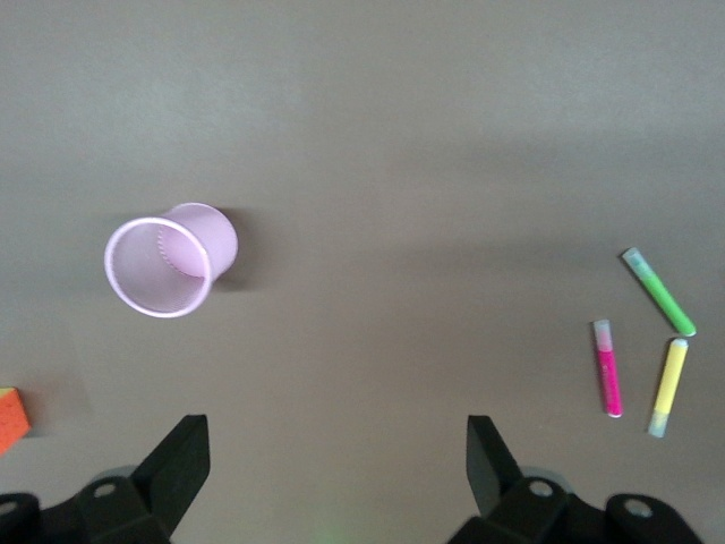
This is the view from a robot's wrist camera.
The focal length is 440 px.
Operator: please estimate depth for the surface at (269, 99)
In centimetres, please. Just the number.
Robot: 42.0
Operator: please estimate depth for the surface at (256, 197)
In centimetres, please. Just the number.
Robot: 45.1
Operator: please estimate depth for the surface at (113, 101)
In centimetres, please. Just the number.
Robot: 41.9
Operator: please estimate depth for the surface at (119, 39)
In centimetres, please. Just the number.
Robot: 40.2
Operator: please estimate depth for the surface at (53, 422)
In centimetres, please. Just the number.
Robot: 53.7
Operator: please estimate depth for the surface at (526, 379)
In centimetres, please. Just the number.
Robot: 52.5
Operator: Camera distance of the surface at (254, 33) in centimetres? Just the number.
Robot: 40.2
